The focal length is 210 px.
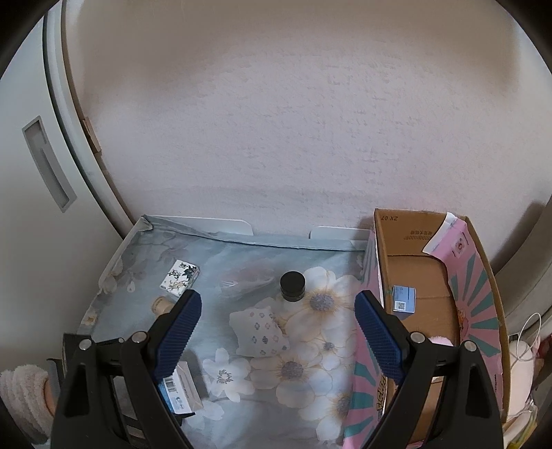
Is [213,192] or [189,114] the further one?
[213,192]

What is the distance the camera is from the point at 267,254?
0.354 m

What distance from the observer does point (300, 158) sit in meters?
0.258

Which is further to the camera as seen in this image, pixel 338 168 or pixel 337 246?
pixel 337 246

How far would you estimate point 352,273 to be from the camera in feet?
1.028

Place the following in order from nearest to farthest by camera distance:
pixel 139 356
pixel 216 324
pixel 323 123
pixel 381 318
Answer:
pixel 139 356 < pixel 381 318 < pixel 323 123 < pixel 216 324

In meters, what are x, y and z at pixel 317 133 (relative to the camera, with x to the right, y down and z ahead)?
(0.049, -0.124, 0.227)

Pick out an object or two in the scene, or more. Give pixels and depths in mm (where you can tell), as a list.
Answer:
- small blue box [404,299]: 227 mm
- pink carton [480,294]

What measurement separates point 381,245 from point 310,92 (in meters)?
0.190

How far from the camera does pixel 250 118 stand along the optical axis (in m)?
0.226

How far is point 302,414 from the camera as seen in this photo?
18.6cm

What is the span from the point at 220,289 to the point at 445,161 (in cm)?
38.0

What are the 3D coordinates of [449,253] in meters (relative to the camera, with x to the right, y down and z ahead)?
(0.288, 0.026, 0.263)

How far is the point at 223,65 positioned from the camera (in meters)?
0.176

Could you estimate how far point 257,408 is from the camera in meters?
0.197

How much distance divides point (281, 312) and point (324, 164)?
0.683ft

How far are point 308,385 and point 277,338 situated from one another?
0.076 meters

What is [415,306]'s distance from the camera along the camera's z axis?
25.1 centimetres
